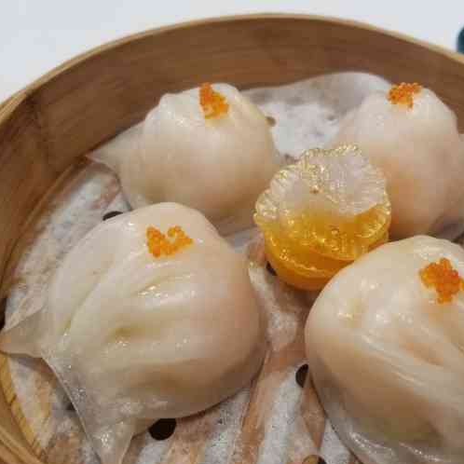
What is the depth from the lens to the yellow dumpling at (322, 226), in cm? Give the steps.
Opposite edges: (266, 259), (383, 175)
Real size parallel to the image plane ≈ 4.0 cm
Size in the image = √((383 - 266)² + (259 - 175)²) = 144 px
Focal length ≈ 490 px
Distance from the camera = focal length × real size / size in the image = 490 × 4.0 / 144 = 13.6 cm
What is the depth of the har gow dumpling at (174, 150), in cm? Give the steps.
Opposite edges: (129, 205), (255, 104)
Real size parallel to the image plane ≈ 4.8 cm
Size in the image = √((255 - 129)² + (205 - 104)²) = 161 px
Distance from the camera = focal length × real size / size in the image = 490 × 4.8 / 161 = 14.6 cm
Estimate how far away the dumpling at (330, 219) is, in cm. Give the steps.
Opposite edges: (266, 257), (382, 174)
Real size parallel to the image plane ≈ 4.0 cm
Size in the image = √((382 - 266)² + (257 - 174)²) = 143 px
Distance from the camera = focal length × real size / size in the image = 490 × 4.0 / 143 = 13.7 cm
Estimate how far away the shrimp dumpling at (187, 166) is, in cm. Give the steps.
Opposite edges: (131, 208), (257, 106)
Real size parallel to the image plane ≈ 4.8 cm
Size in the image = √((257 - 131)² + (208 - 106)²) = 162 px
Distance from the camera = focal length × real size / size in the image = 490 × 4.8 / 162 = 14.5 cm
